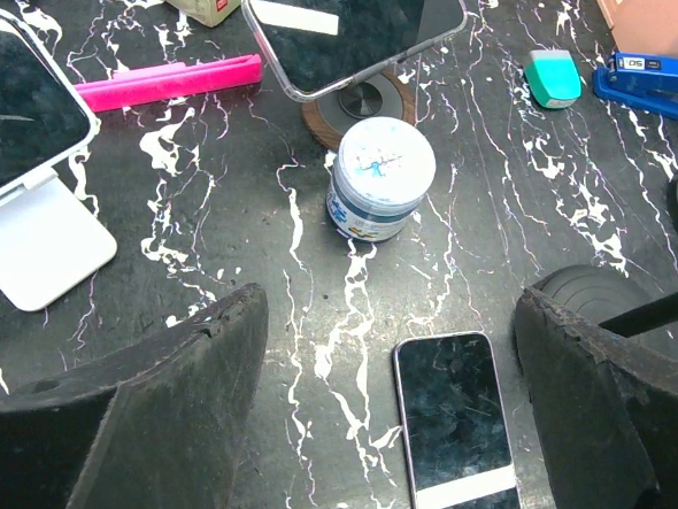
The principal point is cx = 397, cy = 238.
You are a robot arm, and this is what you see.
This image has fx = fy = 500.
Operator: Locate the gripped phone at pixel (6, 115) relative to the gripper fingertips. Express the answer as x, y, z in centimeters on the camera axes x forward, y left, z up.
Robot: 9.5, 19.3, 7.9
